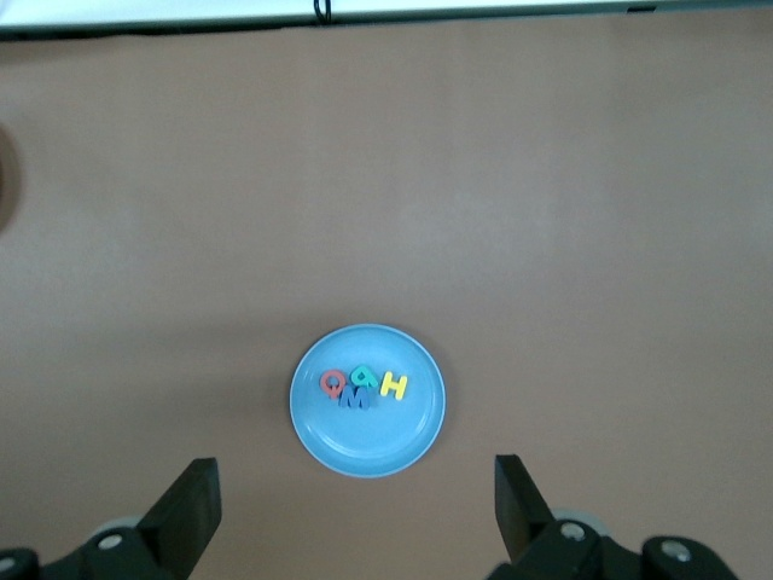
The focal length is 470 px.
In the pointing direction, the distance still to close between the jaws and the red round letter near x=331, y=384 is 432 mm.
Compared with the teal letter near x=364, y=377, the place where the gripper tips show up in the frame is lower.
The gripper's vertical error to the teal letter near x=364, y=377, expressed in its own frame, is 101 mm down.
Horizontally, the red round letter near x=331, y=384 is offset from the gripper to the left.
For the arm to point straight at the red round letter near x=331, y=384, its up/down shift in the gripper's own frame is 111 mm down.
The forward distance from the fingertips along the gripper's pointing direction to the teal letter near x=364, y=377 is 431 mm.
